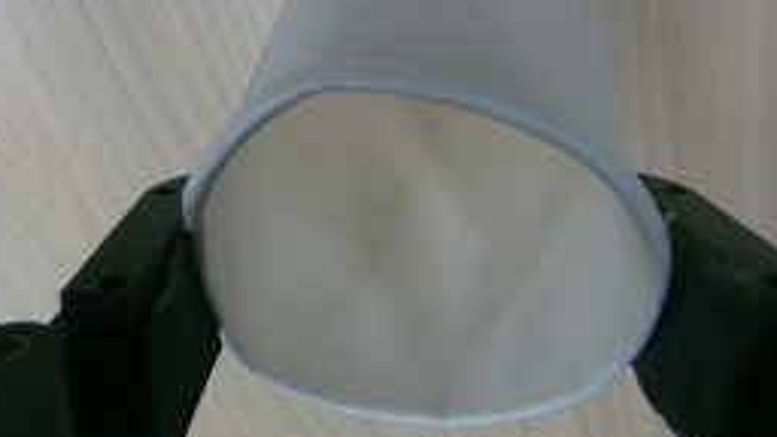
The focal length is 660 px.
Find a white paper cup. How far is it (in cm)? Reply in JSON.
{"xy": [423, 220], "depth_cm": 11.2}
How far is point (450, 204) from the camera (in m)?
0.112
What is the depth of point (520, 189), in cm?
10.4
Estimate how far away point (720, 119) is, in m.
0.189
